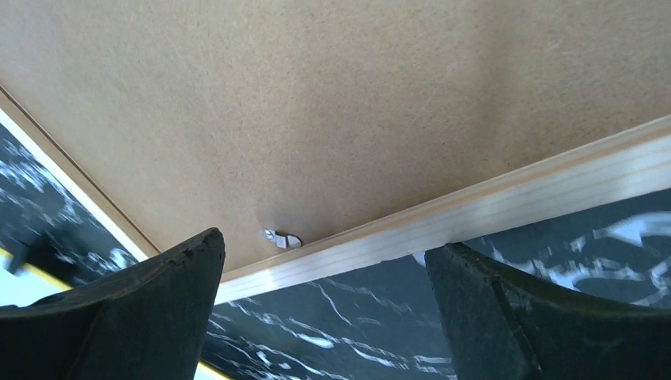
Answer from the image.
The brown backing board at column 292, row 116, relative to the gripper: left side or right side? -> left
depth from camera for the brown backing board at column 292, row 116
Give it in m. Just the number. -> 0.140
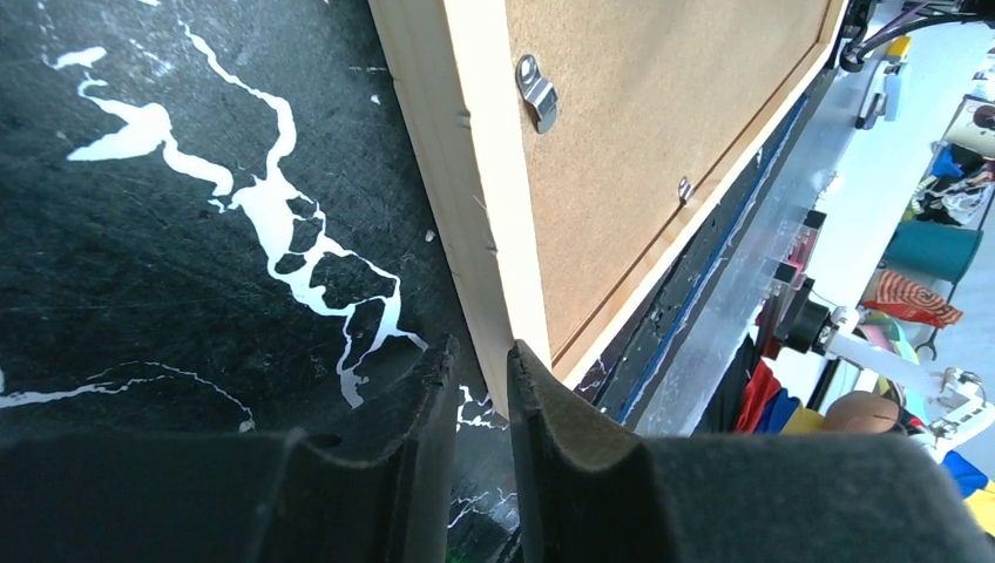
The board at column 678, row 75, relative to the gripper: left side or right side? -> right
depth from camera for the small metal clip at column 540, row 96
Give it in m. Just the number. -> 0.126
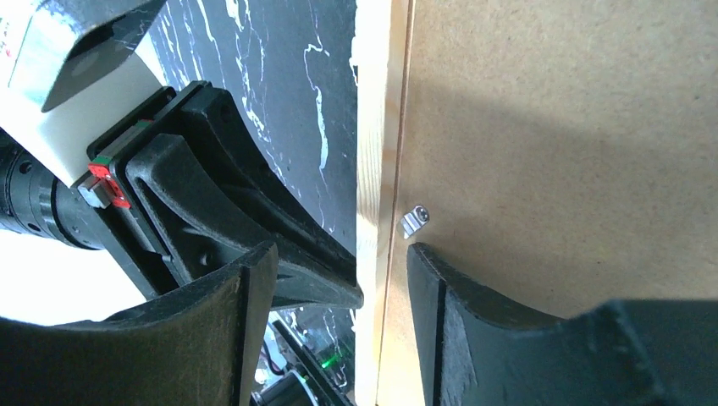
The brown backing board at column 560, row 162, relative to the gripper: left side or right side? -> right
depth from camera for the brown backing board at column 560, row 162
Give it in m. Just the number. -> 0.091
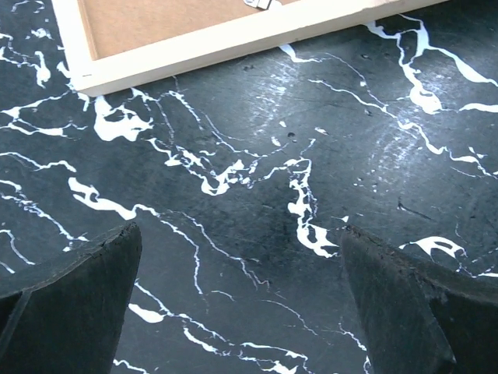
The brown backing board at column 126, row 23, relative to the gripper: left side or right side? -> left
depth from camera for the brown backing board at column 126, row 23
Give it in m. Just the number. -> 0.210
